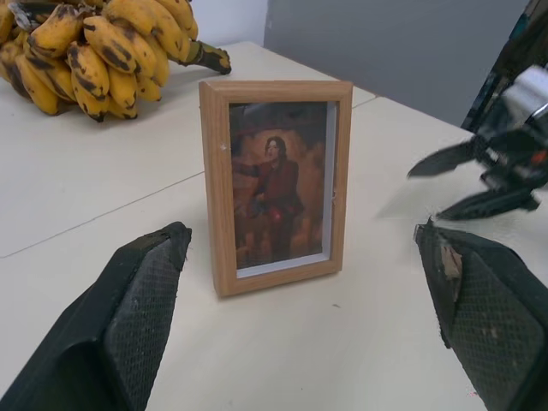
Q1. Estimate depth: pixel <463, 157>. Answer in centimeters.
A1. 33

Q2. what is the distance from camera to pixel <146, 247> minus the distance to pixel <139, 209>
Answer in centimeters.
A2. -26

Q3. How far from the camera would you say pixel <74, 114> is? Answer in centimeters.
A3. 45

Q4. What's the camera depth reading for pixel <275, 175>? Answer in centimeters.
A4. 25

